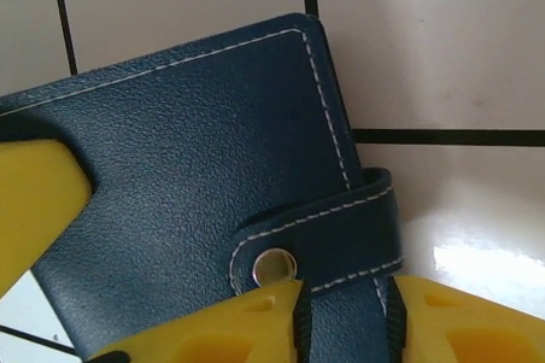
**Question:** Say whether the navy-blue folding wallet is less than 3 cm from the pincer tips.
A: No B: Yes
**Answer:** A

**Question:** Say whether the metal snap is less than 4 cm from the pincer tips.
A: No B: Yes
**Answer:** B

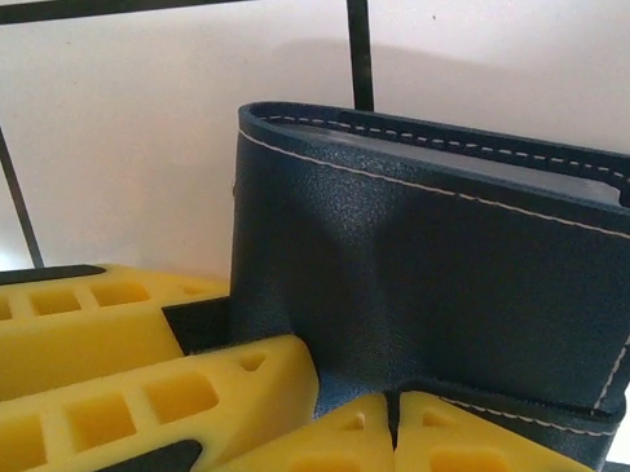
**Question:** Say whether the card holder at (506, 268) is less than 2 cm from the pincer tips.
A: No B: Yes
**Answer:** A

